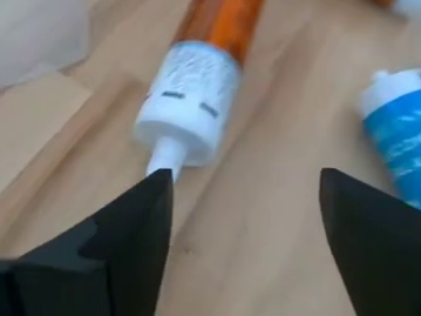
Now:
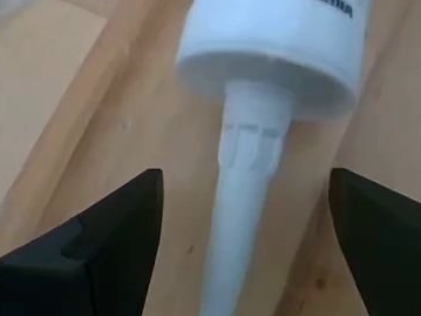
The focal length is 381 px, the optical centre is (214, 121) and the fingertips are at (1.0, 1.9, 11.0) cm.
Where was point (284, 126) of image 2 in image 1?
[181, 164]
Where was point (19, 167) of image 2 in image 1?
[21, 166]
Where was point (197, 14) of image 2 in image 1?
[150, 103]
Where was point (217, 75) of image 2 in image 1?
[155, 132]
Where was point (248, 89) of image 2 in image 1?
[169, 141]
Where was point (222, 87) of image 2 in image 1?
[155, 139]
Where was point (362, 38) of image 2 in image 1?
[221, 128]
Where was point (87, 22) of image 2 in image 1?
[80, 92]
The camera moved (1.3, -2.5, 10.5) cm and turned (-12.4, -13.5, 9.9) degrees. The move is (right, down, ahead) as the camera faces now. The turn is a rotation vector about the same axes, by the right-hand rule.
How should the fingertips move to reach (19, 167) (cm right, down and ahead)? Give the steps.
Match in image 1: (21, 166)
Lens distortion: small
Corrected for the turn = (21, 166) rotated by (12.4, 13.5, -9.9) degrees = (127, 105)
Shift in x = 127 − 19 = 108 px
Pixels from centre = 127 − 214 = -87 px
Depth = (focal length × move right − pixels from centre × move ahead) / shift = (381 × 1.3 − (-87) × 10.5) / 108 = (495.3 − (-913.5)) / 108 = 1408.8 / 108 = 13.0 cm
Right of the camera = (x − centre x) × depth / focal length = (19 − 214) × 13.0 / 381 = -6.7 cm
Down from the camera = (y − centre y) × depth / focal length = (167 − 121) × 13.0 / 381 = 1.6 cm
From the fingertips = (right, down, depth) − fingertips = (-6.7, 1.6, 13.0) − (1.0, 1.9, 11.0) = (-7.7, -0.3, 2.0) cm
Between the fingers? no
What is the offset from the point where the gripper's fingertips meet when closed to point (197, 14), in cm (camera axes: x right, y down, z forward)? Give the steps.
Match in image 1: (150, 103)
Lens distortion: small
Corrected for the turn = (150, 103) rotated by (12.4, 13.5, -9.9) degrees = (230, 23)
Shift in x = 230 − 197 = 33 px
Pixels from centre = 230 − 214 = 16 px
Depth = (focal length × move right − pixels from centre × move ahead) / shift = (381 × 1.3 − 16 × 10.5) / 33 = (495.3 − 168) / 33 = 327.3 / 33 = 9.9 cm
Right of the camera = (x − centre x) × depth / focal length = (197 − 214) × 9.9 / 381 = -0.4 cm
Down from the camera = (y − centre y) × depth / focal length = (14 − 121) × 9.9 / 381 = -2.8 cm
From the fingertips = (right, down, depth) − fingertips = (-0.4, -2.8, 9.9) − (1.0, 1.9, 11.0) = (-1.4, -4.7, -1.1) cm
Between the fingers? no
